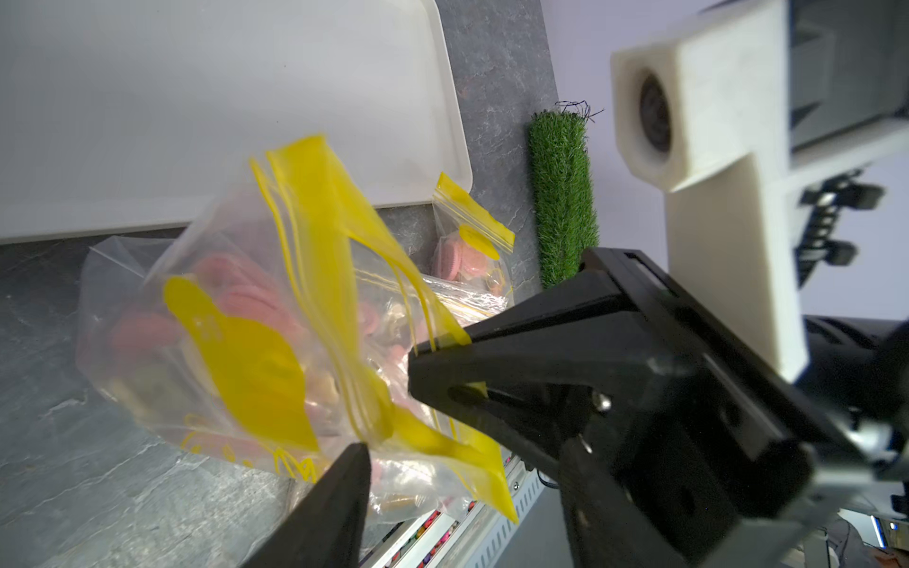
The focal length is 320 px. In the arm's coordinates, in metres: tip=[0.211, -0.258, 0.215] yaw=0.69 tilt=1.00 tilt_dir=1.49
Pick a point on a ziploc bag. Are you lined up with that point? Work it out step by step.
Ziploc bag: pixel (475, 247)
Where the gripper would land, going straight down: (255, 393)
Error right in the image: about 0.177 m
Error up in the image: about 0.126 m
Image right, in the arm's axes = (cos(yaw), sin(yaw)) = (cos(0.69), sin(0.69)) = (0.771, 0.637)
Image up, in the arm's axes = (-sin(yaw), cos(yaw)) = (-0.637, 0.771)
Move = error right * image right + error up * image up = 0.177 * (0.771, 0.637) + 0.126 * (-0.637, 0.771) = (0.056, 0.210) m
Goal = tip + move = (0.211, -0.258) + (0.056, 0.210) = (0.267, -0.048) m
Length of the move = sqrt(0.056^2 + 0.210^2) = 0.217 m
Lined up (within 0.02 m)? 0.217 >= 0.02, so no
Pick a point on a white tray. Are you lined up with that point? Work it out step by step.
White tray: pixel (147, 93)
Where the gripper would land, going straight down: (255, 393)
Error right in the image: about -0.078 m
Error up in the image: about 0.174 m
Image right, in the arm's axes = (cos(yaw), sin(yaw)) = (cos(0.69), sin(0.69)) = (0.771, 0.637)
Image up, in the arm's axes = (-sin(yaw), cos(yaw)) = (-0.637, 0.771)
Move = error right * image right + error up * image up = -0.078 * (0.771, 0.637) + 0.174 * (-0.637, 0.771) = (-0.171, 0.084) m
Goal = tip + move = (0.211, -0.258) + (-0.171, 0.084) = (0.040, -0.174) m
Length of the move = sqrt((-0.171)^2 + 0.084^2) = 0.191 m
Lined up (within 0.02 m)? 0.191 >= 0.02, so no
